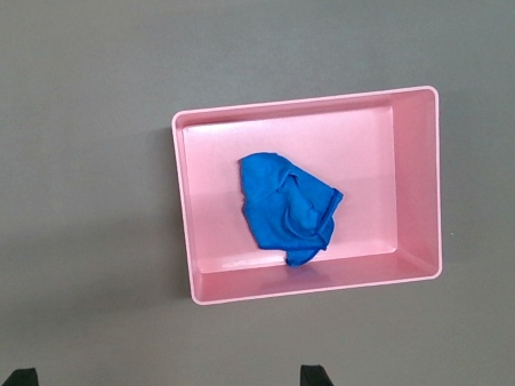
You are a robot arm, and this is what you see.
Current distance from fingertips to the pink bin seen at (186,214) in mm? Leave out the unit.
428
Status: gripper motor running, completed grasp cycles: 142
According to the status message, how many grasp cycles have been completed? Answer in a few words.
142 cycles
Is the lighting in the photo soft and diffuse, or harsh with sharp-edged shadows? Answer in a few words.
Soft and diffuse
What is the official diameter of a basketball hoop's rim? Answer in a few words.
18 inches (about 46 cm)
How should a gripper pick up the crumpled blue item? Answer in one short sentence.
Pinch a raised fold of it and lift gently.
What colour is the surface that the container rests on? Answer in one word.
Grey
